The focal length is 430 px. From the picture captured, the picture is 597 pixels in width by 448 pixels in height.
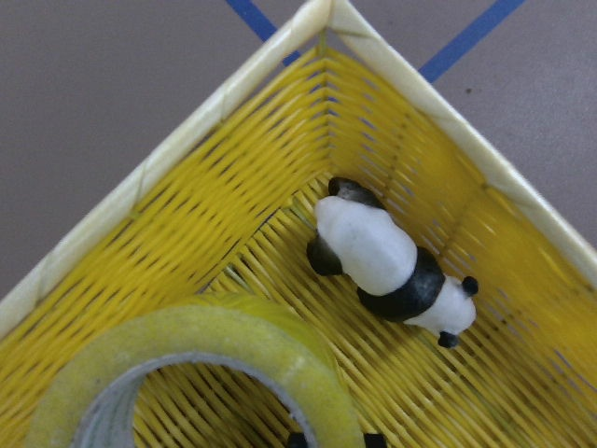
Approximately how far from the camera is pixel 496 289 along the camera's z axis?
19.0 cm

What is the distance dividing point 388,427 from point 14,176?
0.743 feet

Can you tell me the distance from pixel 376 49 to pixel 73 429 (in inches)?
6.27

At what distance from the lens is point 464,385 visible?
20.3cm

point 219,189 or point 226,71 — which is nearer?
point 219,189

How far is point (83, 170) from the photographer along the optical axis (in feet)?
0.731

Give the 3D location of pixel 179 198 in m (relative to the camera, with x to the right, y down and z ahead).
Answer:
(-0.046, -0.009, 0.167)

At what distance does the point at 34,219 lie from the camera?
221 mm

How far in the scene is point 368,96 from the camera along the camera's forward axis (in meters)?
0.172

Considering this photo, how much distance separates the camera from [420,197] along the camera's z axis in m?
0.188

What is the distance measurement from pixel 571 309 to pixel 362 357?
9.1cm

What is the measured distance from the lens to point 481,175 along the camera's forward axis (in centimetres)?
15.6

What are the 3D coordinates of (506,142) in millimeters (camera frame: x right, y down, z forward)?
(108, -42, 223)

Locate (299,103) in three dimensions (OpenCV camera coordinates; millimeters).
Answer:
(0, -49, 176)

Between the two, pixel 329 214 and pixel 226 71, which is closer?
pixel 329 214

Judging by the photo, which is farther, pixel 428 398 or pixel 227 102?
pixel 428 398

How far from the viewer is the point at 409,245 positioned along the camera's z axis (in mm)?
171

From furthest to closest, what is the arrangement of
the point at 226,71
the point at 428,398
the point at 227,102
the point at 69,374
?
the point at 226,71
the point at 428,398
the point at 227,102
the point at 69,374

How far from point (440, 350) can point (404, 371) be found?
20mm

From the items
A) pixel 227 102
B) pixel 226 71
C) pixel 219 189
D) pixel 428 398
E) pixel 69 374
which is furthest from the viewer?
pixel 226 71

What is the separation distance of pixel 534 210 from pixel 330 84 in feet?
0.297

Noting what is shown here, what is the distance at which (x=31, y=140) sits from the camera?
0.735 ft

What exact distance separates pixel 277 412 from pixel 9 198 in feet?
0.573
